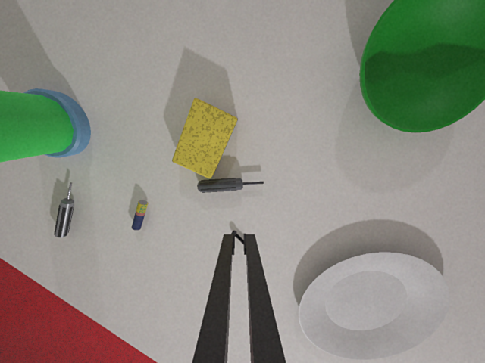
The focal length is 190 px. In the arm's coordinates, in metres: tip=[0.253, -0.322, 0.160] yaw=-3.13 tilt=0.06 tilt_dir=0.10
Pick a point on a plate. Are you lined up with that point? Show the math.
Plate: pixel (373, 305)
Spot straight below the gripper: (244, 177)
Offset right in the image ~ 0.238 m
Offset up in the image ~ -0.240 m
Image right, in the arm's axes = (cos(yaw), sin(yaw)) = (cos(-3.13), sin(-3.13)) = (-1.000, -0.012)
Image up, in the arm's axes = (-sin(yaw), cos(yaw)) = (0.012, -1.000)
Move = offset right * image right + offset up * image up = 0.238 * (-1.000, -0.012) + (-0.240) * (0.012, -1.000) = (-0.241, 0.237) m
New position = tip + move = (0.253, -0.322) + (-0.241, 0.237) = (0.012, -0.085) m
Distance to move = sqrt((-0.241)**2 + 0.237**2) = 0.338 m
Lined up (within 0.02 m)? 0.338 >= 0.02, so no
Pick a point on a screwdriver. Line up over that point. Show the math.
Screwdriver: pixel (223, 184)
Spot straight below the gripper: (244, 177)
Offset right in the image ~ -0.031 m
Offset up in the image ~ -0.006 m
Image right, in the arm's axes = (cos(yaw), sin(yaw)) = (cos(-3.13), sin(-3.13)) = (-1.000, -0.012)
Image up, in the arm's axes = (-sin(yaw), cos(yaw)) = (0.012, -1.000)
Move = offset right * image right + offset up * image up = -0.031 * (-1.000, -0.012) + (-0.006) * (0.012, -1.000) = (0.031, 0.006) m
New position = tip + move = (0.253, -0.322) + (0.031, 0.006) = (0.284, -0.316) m
Distance to move = sqrt(0.031**2 + 0.006**2) = 0.032 m
Lined up before the move (within 0.02 m)? 0.032 >= 0.02, so no
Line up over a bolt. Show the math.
Bolt: pixel (238, 236)
Spot straight below the gripper: (244, 177)
Offset right in the image ~ -0.010 m
Offset up in the image ~ -0.099 m
Image right, in the arm's axes = (cos(yaw), sin(yaw)) = (cos(-3.13), sin(-3.13)) = (-1.000, -0.012)
Image up, in the arm's axes = (-sin(yaw), cos(yaw)) = (0.012, -1.000)
Move = offset right * image right + offset up * image up = -0.010 * (-1.000, -0.012) + (-0.099) * (0.012, -1.000) = (0.009, 0.099) m
New position = tip + move = (0.253, -0.322) + (0.009, 0.099) = (0.262, -0.223) m
Distance to move = sqrt(0.009**2 + 0.099**2) = 0.099 m
Lined up before the move (within 0.02 m)? 0.099 >= 0.02, so no
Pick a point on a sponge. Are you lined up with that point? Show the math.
Sponge: pixel (204, 138)
Spot straight below the gripper: (244, 177)
Offset right in the image ~ -0.052 m
Offset up in the image ~ 0.061 m
Image right, in the arm's axes = (cos(yaw), sin(yaw)) = (cos(-3.13), sin(-3.13)) = (-1.000, -0.012)
Image up, in the arm's axes = (-sin(yaw), cos(yaw)) = (0.012, -1.000)
Move = offset right * image right + offset up * image up = -0.052 * (-1.000, -0.012) + 0.061 * (0.012, -1.000) = (0.053, -0.060) m
New position = tip + move = (0.253, -0.322) + (0.053, -0.060) = (0.306, -0.382) m
Distance to move = sqrt(0.053**2 + (-0.060)**2) = 0.080 m
Lined up (within 0.02 m)? 0.080 >= 0.02, so no
